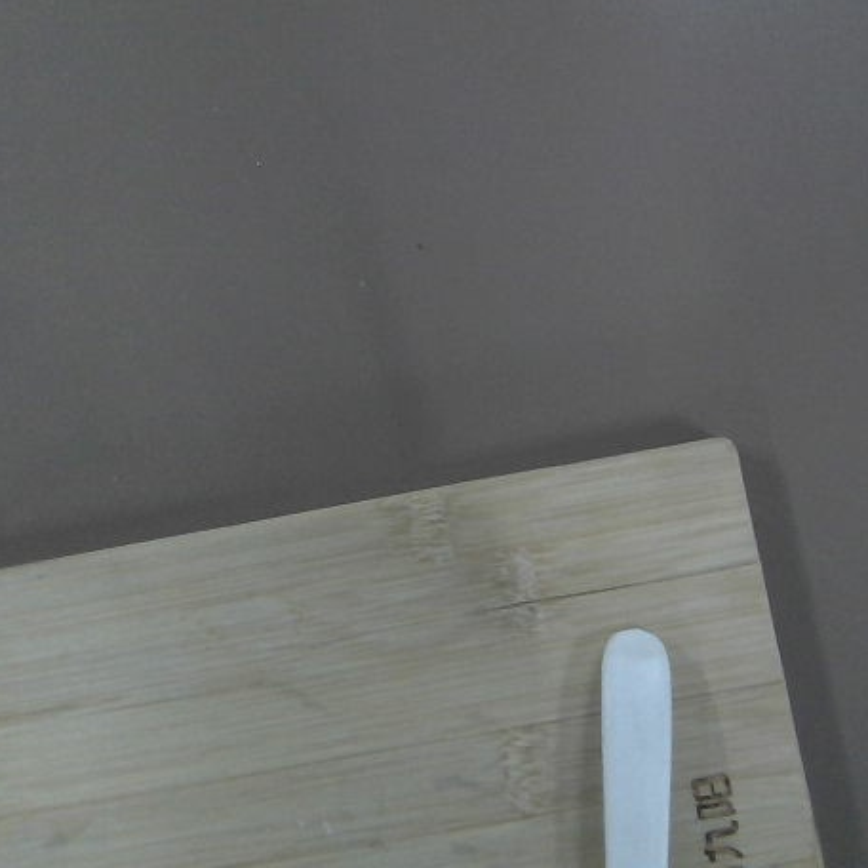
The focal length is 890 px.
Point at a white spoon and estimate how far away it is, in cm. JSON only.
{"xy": [636, 676], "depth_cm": 22.0}
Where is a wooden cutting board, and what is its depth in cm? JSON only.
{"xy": [356, 686], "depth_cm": 23.3}
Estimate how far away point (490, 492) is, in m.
0.236
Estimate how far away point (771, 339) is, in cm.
25.2
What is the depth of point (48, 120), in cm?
26.4
